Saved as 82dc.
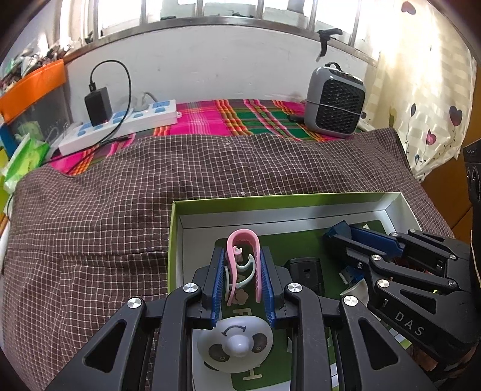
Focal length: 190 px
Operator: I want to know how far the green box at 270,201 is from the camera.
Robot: From where the picture was taken, the green box at 270,201 is about 5.3 inches away.
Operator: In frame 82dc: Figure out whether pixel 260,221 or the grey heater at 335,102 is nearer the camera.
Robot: When the grey heater at 335,102 and pixel 260,221 are compared by distance to the camera, the closer is pixel 260,221.
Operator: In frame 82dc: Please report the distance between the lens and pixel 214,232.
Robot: The estimated depth of pixel 214,232 from the camera is 5.8 inches.
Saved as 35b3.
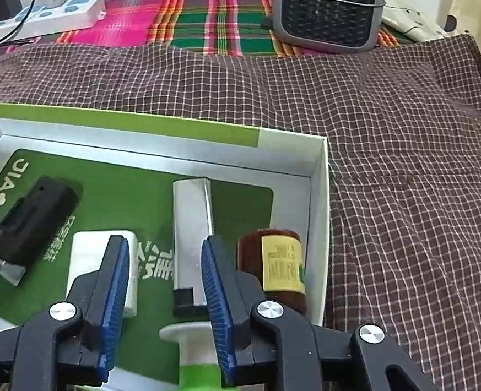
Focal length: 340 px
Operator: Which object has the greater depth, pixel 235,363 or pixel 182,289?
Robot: Seen from the camera, of pixel 235,363 and pixel 182,289 the further one is pixel 182,289.
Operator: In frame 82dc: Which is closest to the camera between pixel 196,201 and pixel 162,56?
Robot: Between pixel 196,201 and pixel 162,56, the one more in the foreground is pixel 196,201.
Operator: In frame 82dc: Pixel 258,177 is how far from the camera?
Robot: From where the picture was taken, pixel 258,177 is about 7.6 inches away.
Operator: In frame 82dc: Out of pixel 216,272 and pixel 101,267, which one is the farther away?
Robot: Ranking pixel 216,272 and pixel 101,267 by depth, the farther comes out as pixel 101,267.
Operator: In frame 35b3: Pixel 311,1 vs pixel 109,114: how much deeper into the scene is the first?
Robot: Pixel 311,1 is more remote from the camera than pixel 109,114 by 3.9 inches.
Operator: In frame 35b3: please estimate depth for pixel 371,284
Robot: The distance between the lens and pixel 371,284 is 6.9 inches.
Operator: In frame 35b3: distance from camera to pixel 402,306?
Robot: Seen from the camera, pixel 402,306 lies at a depth of 6.5 inches.
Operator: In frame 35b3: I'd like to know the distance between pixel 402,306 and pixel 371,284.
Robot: Between pixel 402,306 and pixel 371,284, the distance is 0.9 inches.
